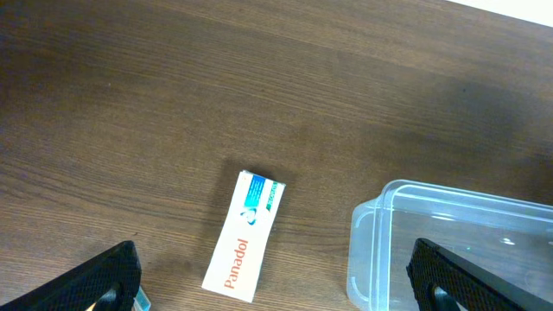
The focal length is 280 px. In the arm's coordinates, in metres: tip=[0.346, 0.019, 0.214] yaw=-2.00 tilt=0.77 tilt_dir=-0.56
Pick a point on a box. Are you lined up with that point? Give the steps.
Box: at (244, 237)
Where the gripper would land if it went straight down: (250, 248)
Error right in the picture ≈ -0.006 m
Error up in the picture ≈ 0.010 m
Picture right, in the arm's axes = (cos(yaw), sin(yaw)) = (cos(-2.00), sin(-2.00)) = (-0.416, -0.909)
Picture up, in the arm's axes = (-sin(yaw), cos(yaw)) = (0.909, -0.416)
Move = error right × picture right + error up × picture up = -0.006 × (-0.416, -0.909) + 0.010 × (0.909, -0.416) = (0.012, 0.001) m
Target = tip + move = (0.346, 0.019) + (0.012, 0.001) = (0.358, 0.020) m
Length of the move = √(0.012² + 0.001²) = 0.012 m
Lined up (within 0.02 m)? 0.012 < 0.02, so yes
